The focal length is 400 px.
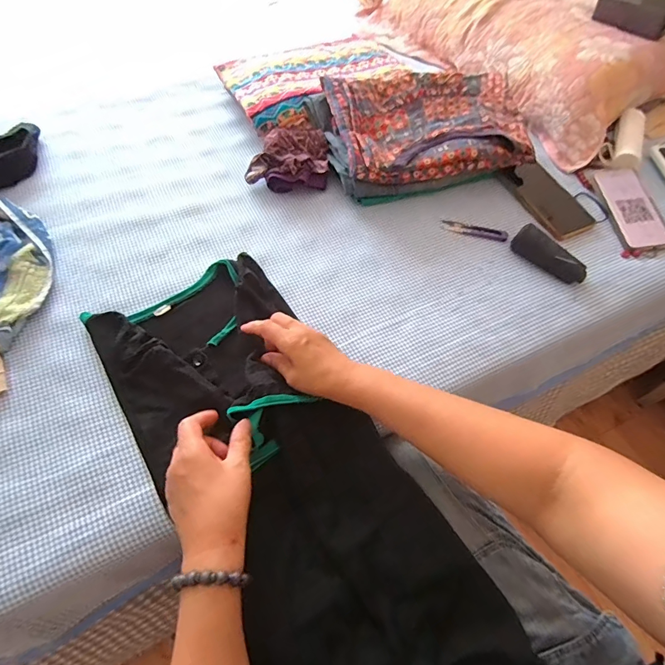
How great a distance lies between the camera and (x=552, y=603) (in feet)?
1.220

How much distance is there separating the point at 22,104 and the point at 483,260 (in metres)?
0.880

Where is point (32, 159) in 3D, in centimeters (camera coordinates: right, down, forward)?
(-47.3, -27.3, 62.4)

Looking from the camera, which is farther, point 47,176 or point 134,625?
point 47,176

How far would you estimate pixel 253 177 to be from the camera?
640 mm

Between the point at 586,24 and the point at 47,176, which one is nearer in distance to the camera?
the point at 47,176

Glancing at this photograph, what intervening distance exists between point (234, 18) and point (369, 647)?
128.4cm

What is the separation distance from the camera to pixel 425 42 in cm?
90.3

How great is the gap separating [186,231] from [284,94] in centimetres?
30.5

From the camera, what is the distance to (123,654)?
0.536 m

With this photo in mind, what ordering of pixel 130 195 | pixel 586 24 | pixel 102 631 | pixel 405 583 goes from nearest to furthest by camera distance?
pixel 405 583
pixel 102 631
pixel 130 195
pixel 586 24

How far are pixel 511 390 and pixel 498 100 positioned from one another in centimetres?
47.3

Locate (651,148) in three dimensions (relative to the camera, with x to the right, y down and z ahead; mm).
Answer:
(577, -332, 715)

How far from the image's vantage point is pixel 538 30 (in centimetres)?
74.3

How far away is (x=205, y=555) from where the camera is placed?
0.314 meters

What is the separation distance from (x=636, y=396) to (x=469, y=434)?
0.920 meters

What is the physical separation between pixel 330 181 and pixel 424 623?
604 mm

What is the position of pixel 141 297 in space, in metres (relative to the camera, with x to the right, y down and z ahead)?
(-0.253, -0.046, 0.524)

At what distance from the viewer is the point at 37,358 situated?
465 millimetres

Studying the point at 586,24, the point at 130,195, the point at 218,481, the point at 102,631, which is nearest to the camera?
the point at 218,481

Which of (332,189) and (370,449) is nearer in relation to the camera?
(370,449)

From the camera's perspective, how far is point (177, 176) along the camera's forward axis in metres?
0.651

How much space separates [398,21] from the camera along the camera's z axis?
0.946m
